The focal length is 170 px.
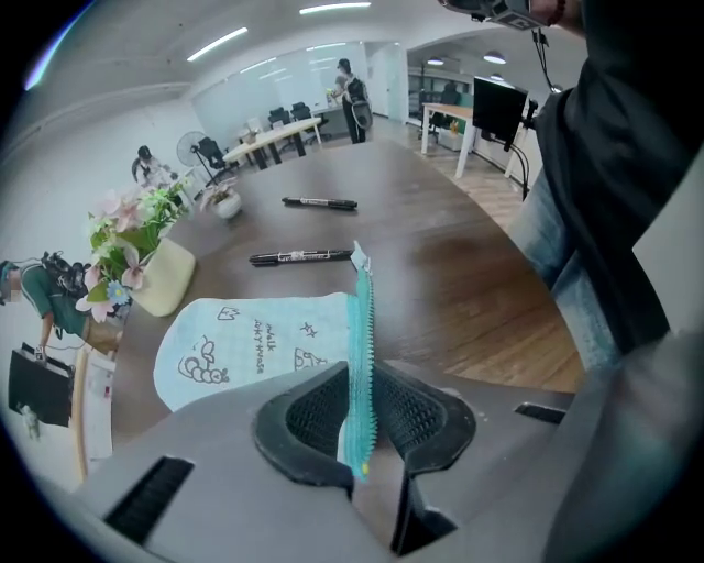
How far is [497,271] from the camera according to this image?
0.511ft

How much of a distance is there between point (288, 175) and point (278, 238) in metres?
0.244

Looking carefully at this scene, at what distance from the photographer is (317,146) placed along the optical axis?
9.755ft

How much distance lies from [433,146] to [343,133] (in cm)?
236.8

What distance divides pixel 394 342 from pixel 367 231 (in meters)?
0.139

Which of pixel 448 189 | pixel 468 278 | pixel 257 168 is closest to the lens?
pixel 468 278

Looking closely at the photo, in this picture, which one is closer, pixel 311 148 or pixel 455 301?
pixel 455 301

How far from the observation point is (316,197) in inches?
10.78

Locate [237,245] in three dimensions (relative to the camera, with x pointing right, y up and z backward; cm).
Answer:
(-19.8, 5.7, -23.6)

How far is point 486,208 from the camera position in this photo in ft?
4.331

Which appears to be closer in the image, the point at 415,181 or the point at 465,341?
the point at 465,341

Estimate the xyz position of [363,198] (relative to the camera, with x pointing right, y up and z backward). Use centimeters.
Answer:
(1.0, 13.2, -25.3)

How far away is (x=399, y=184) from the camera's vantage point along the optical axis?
0.266m

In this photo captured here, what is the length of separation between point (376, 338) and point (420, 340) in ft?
0.125

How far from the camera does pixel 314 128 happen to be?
119.05 inches

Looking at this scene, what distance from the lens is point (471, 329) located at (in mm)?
131

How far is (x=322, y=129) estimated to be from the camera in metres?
3.154
